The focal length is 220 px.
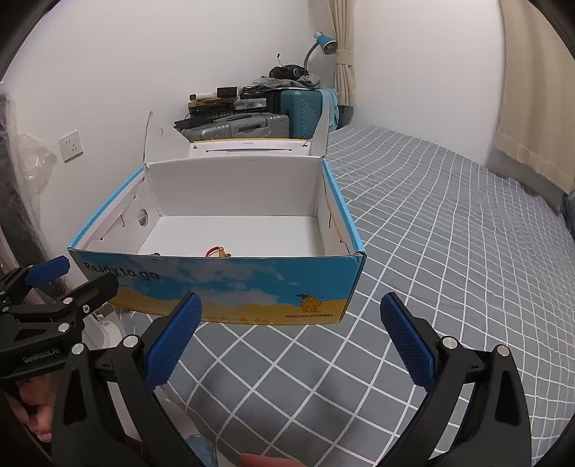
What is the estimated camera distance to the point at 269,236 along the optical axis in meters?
0.377

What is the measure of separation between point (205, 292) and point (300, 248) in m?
0.183

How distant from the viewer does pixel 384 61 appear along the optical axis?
0.878 metres

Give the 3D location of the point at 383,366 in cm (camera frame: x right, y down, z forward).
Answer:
(10.0, 14.8, 20.3)

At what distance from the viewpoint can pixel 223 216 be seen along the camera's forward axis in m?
0.419

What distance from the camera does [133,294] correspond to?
21.5cm

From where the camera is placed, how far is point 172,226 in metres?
0.389

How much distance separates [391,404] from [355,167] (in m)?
0.704

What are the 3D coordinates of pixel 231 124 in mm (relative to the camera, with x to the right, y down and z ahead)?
(-225, -394, 701)

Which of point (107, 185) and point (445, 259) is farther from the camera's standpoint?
point (107, 185)

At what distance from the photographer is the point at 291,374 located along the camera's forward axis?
19.8cm

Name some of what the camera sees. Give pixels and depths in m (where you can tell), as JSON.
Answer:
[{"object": "grey checked cover", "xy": [449, 252], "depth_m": 0.370}, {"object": "red cord bracelet", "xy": [216, 252]}]

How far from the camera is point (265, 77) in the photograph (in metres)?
0.916

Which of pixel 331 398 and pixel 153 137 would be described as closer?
pixel 331 398

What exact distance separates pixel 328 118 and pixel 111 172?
0.812m

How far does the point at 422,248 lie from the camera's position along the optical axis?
1.226 feet

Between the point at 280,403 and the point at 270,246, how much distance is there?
0.240 m

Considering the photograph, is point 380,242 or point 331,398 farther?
point 380,242
